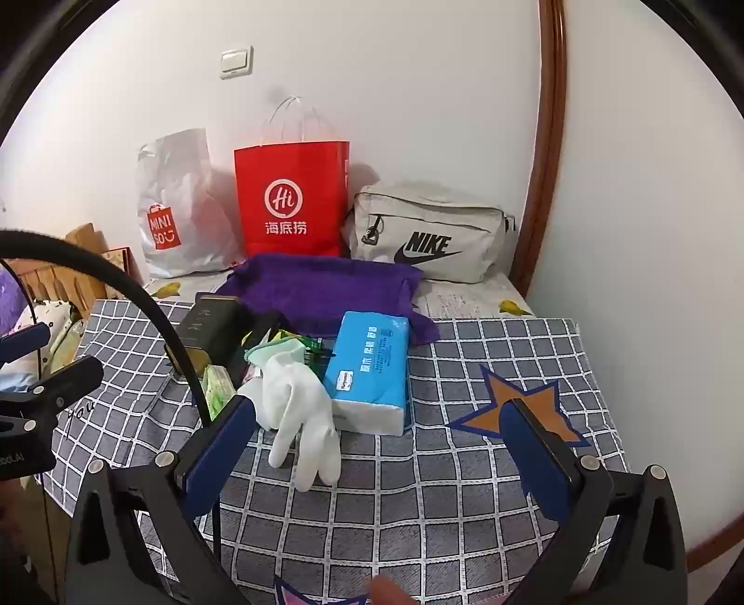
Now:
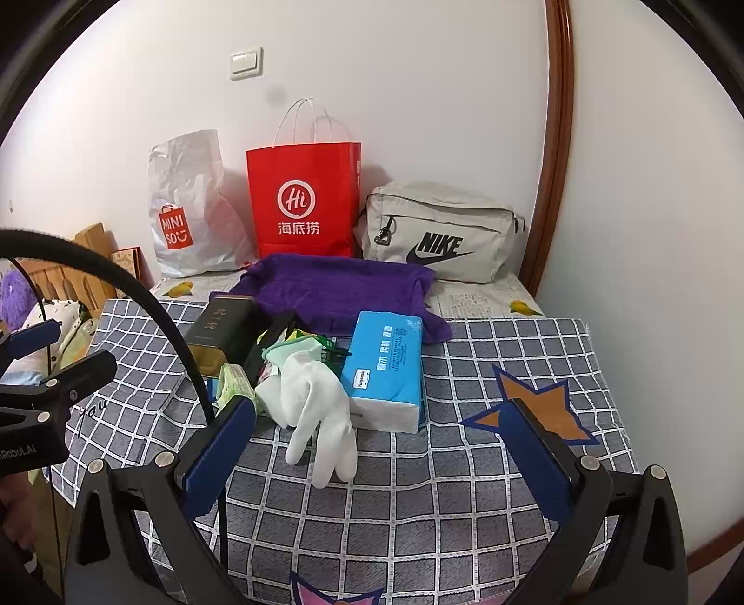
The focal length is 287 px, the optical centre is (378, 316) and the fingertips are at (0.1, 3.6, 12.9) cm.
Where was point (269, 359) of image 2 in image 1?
[251, 361]
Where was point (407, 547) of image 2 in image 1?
[391, 552]
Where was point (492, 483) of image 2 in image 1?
[479, 487]
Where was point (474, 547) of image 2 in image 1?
[461, 552]
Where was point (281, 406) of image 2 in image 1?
[263, 408]
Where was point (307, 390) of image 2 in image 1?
[288, 393]
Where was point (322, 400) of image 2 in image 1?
[304, 403]
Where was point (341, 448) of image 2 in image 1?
[324, 451]
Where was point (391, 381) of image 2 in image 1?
[375, 383]
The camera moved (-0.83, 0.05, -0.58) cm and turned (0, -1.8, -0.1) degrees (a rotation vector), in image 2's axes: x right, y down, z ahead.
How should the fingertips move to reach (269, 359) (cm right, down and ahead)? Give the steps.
In image 1: (251, 361)
Lens distortion: small
With the camera's turn undone = (251, 361) rotated by (0, 1.8, 0.1) degrees = (262, 360)
Disparity in x = 262 - 269 = -7 px, too small to triangulate
Depth ≈ 28.2 cm
Right of the camera ≈ -11.4 cm
Down from the camera ≈ 4.5 cm
From the fingertips = (right, down, depth) - fingertips = (-11.4, 4.5, 28.2) - (0.1, 3.6, 12.9) = (-11.5, 0.9, 15.3) cm
Would closing now pinch that exact spot? no
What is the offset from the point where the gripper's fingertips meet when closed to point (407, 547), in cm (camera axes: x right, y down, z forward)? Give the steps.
In image 1: (391, 552)
Lens distortion: too large to triangulate
Depth ≈ 19.0 cm
Right of the camera ≈ 2.5 cm
Down from the camera ≈ 20.3 cm
From the fingertips = (right, down, depth) - fingertips = (2.5, 20.3, 19.0) - (0.1, 3.6, 12.9) = (2.4, 16.7, 6.1) cm
Would closing now pinch that exact spot? no
